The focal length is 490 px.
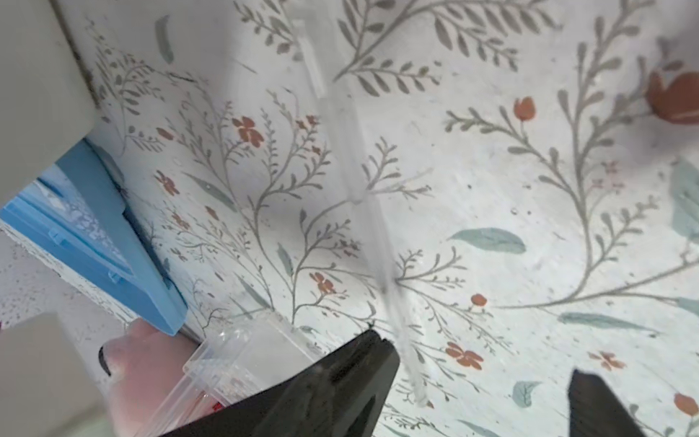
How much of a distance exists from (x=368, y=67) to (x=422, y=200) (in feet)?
0.148

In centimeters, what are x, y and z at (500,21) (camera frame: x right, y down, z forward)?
(3.0, -3.7, 8.9)

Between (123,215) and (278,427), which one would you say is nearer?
(278,427)

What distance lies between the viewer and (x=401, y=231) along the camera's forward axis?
0.558ft

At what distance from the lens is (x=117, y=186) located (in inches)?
12.88

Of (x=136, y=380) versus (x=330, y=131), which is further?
(x=136, y=380)

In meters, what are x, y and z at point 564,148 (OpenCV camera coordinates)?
(0.049, -0.015, 0.102)

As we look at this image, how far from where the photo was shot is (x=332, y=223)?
7.75 inches

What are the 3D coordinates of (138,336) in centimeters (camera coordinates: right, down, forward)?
(-18.8, 9.6, 53.1)

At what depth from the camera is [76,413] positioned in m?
0.098

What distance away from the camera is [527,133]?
106 mm

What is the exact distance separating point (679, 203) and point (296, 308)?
22.6 centimetres

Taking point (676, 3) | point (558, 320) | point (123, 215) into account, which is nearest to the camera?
point (676, 3)

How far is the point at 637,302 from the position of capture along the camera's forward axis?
12.4cm

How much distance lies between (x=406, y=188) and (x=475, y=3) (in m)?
0.069

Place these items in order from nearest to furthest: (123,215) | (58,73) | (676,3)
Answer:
(676,3)
(58,73)
(123,215)

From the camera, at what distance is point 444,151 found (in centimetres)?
12.8

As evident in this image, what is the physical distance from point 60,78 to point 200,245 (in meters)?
0.120

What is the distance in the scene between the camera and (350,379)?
0.581 ft

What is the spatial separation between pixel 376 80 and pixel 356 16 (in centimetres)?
1.8

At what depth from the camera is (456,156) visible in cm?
12.6

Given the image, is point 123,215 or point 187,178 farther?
point 123,215

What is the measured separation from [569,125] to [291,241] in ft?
0.511
